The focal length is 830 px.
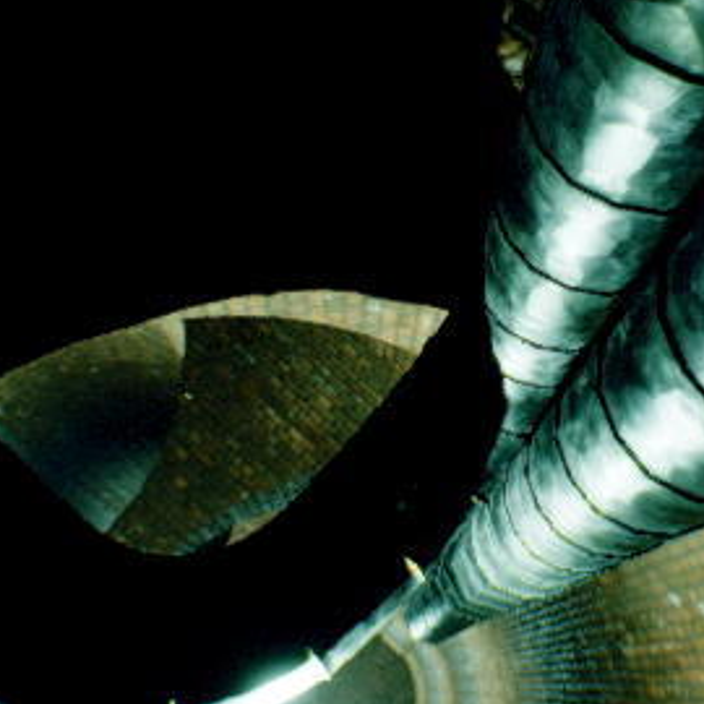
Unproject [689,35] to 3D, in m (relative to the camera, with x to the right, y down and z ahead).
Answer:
(0.63, -0.59, 1.41)

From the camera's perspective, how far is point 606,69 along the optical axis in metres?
1.62

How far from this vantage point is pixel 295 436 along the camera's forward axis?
7.66m

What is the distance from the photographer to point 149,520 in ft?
26.4

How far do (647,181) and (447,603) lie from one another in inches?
195

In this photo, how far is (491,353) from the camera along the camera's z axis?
124 inches

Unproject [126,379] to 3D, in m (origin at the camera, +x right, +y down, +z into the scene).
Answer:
(-3.74, 0.34, 15.99)

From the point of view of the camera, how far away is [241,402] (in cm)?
784

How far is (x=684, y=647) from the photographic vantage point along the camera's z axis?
5.34m

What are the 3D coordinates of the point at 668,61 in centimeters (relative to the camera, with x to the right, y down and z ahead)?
(62, -57, 149)

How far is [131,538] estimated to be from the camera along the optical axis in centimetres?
801

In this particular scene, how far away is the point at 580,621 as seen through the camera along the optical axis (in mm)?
7558

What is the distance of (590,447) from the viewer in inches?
90.5
